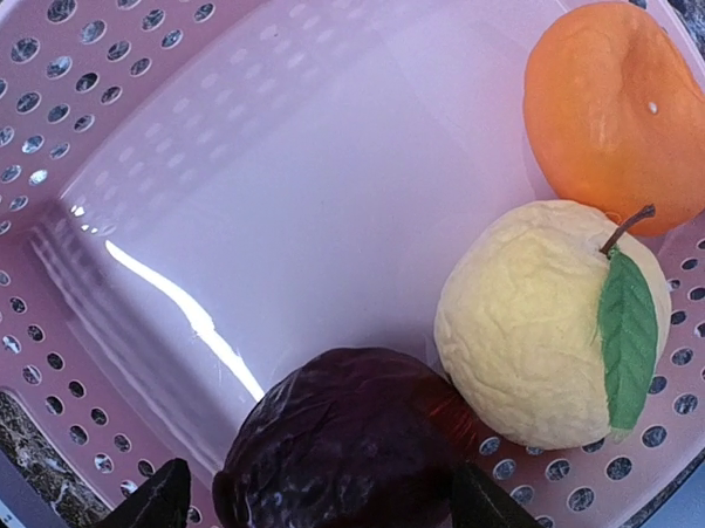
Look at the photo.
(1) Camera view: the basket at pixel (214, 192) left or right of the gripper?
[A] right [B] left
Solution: B
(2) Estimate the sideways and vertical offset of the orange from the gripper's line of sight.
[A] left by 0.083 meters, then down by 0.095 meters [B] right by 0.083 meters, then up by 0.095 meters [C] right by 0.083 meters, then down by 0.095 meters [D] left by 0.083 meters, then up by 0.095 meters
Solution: B
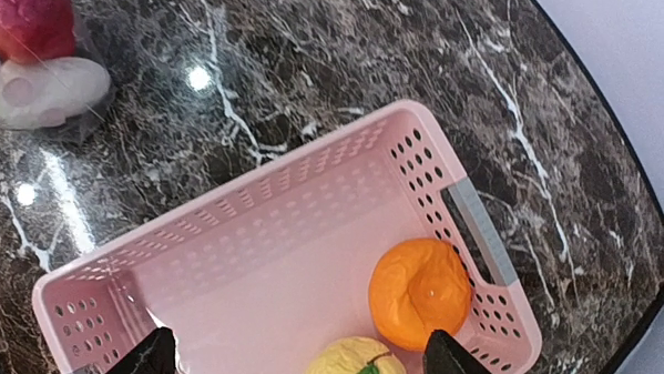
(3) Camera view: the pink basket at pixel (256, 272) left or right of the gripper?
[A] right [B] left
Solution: B
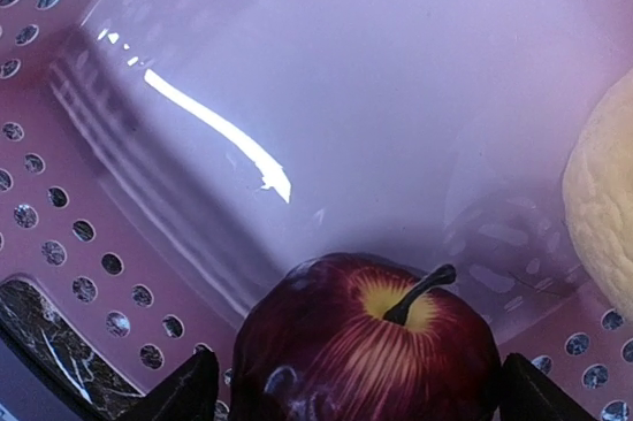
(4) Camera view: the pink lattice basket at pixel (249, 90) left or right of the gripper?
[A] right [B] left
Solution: B
